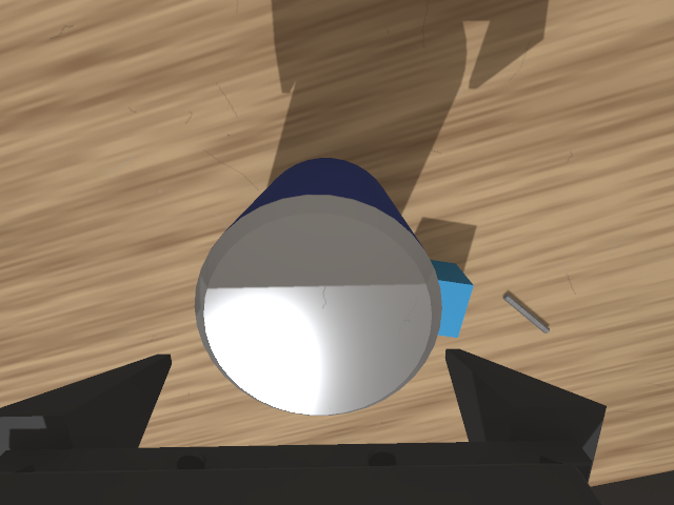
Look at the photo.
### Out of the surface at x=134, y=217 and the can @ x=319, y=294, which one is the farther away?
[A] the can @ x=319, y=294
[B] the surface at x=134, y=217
B

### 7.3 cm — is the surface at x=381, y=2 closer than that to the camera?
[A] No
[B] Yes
A

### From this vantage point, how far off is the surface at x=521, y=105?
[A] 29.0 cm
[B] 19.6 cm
B

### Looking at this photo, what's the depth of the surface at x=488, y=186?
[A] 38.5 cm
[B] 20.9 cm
B

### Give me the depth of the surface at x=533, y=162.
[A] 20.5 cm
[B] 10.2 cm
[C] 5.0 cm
A

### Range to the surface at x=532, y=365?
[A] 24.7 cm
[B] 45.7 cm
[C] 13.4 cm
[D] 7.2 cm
A

